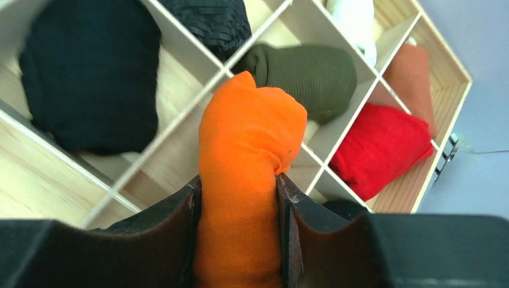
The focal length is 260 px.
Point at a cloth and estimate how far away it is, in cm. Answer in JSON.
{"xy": [310, 70], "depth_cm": 19.9}
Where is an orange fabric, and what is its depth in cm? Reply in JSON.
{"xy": [253, 121], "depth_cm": 11.7}
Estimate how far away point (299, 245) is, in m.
0.079
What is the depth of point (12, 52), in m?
0.167
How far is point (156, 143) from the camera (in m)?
0.164
